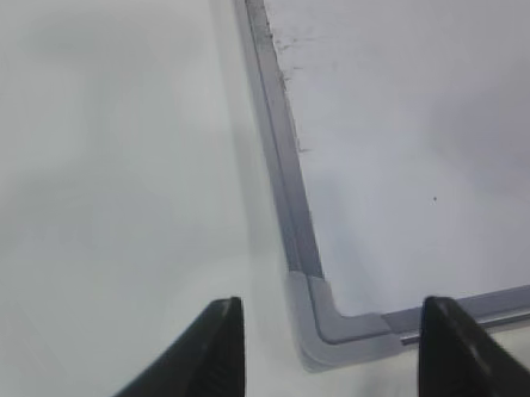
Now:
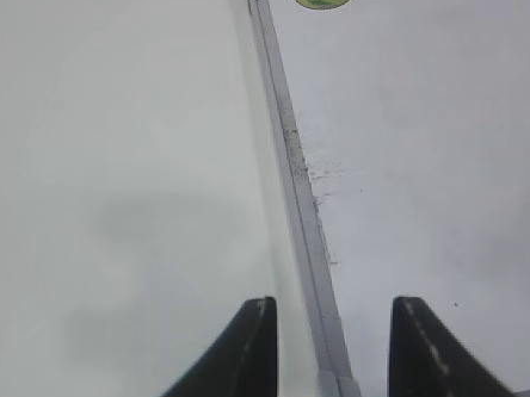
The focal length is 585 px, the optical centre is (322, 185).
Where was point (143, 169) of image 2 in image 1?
[74, 29]
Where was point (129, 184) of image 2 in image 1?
[58, 47]
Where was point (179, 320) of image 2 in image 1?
[131, 213]
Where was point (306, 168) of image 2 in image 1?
[270, 35]
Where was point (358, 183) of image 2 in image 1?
[331, 54]
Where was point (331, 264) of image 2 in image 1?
[300, 151]
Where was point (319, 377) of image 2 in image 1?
[288, 277]
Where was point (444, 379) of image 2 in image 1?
on the gripper
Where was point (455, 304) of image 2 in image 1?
[434, 198]
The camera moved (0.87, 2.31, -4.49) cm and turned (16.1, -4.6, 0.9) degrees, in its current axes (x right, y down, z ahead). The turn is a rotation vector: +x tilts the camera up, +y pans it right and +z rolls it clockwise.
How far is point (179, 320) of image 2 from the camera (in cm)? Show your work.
Match in image 1: (131, 213)
Lens distortion: small
With the camera's turn undone = (131, 213) rotated by (-16.1, 4.6, -0.9) degrees = (175, 385)
Disparity in y = 385 - 320 = 65 px
Pixels from centre = 385 - 185 = 200 px
Depth = (focal length · move down - pixels from centre · move ahead) / disparity = (585 · 2.31 - 200 · (-4.49)) / 65 = (1351.35 - (-898)) / 65 = 2249.35 / 65 = 34.6 cm
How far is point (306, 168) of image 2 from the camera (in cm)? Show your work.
Match in image 1: (270, 35)
Lens distortion: small
With the camera's turn undone = (270, 35) rotated by (-16.1, 4.6, -0.9) degrees = (317, 203)
Disparity in y = 203 - 168 = 35 px
Pixels from centre = 203 - 185 = 18 px
Depth = (focal length · move down - pixels from centre · move ahead) / disparity = (585 · 2.31 - 18 · (-4.49)) / 35 = (1351.35 - (-80.82)) / 35 = 1432.17 / 35 = 40.9 cm
